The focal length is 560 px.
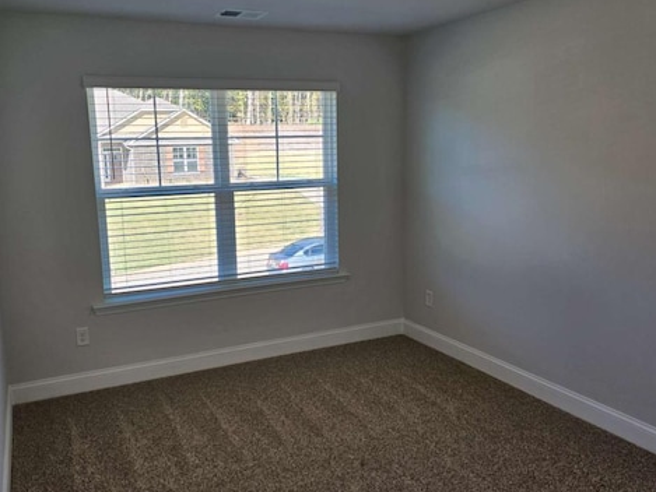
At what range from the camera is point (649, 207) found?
9.11 feet

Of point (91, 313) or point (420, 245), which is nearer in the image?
point (91, 313)

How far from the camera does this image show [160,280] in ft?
12.1

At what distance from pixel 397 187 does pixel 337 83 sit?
94cm

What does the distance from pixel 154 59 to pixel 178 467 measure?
2.38m

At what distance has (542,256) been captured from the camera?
337cm

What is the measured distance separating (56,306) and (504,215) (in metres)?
2.83

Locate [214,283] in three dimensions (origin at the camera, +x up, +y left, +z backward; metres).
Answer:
(-0.26, 0.79, -3.87)

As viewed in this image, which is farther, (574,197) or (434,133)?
(434,133)

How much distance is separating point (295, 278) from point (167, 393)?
121cm

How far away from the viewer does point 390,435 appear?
304 cm

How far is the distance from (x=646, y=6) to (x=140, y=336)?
132 inches

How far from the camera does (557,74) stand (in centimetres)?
313

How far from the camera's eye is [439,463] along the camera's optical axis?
2787 mm

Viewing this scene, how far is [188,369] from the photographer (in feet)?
12.6

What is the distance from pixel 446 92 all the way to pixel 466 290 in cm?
136

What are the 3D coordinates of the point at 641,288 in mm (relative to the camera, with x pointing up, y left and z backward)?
(-206, -1524, -2865)

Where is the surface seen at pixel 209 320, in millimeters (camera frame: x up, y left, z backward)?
(-517, 826, -3871)

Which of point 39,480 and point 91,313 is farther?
point 91,313

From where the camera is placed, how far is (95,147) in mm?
3374

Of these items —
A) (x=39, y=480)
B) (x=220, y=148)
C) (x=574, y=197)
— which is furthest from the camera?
(x=220, y=148)

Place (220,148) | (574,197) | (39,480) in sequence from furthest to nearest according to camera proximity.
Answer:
(220,148) → (574,197) → (39,480)

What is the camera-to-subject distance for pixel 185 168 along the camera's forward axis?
11.9 feet
